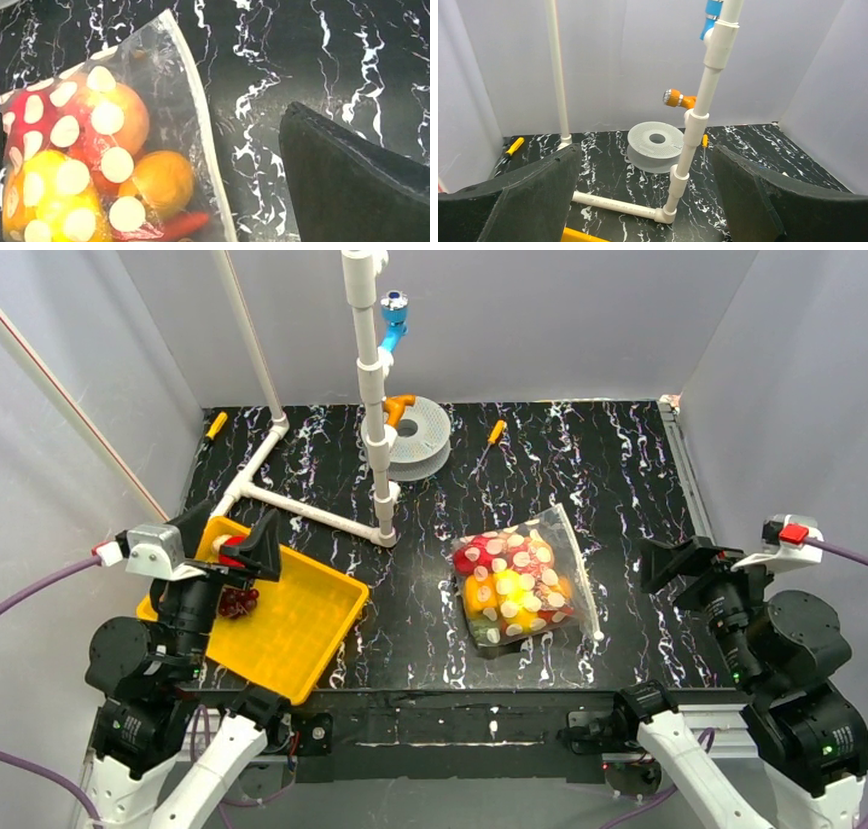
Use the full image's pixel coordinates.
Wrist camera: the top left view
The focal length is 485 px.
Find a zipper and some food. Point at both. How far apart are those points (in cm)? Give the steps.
Zipper: pixel (210, 156), depth ≈ 43.1 cm
Food: pixel (164, 179), depth ≈ 41.9 cm
Offset across the image ≈ 4.5 cm
Depth offset = 43.1 - 41.9 = 1.2 cm
Total distance = sqrt(offset across the image^2 + depth offset^2) = sqrt(4.5^2 + 1.2^2) = 4.7 cm
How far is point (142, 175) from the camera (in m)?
0.41
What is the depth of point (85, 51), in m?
0.63
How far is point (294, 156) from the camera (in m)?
0.14
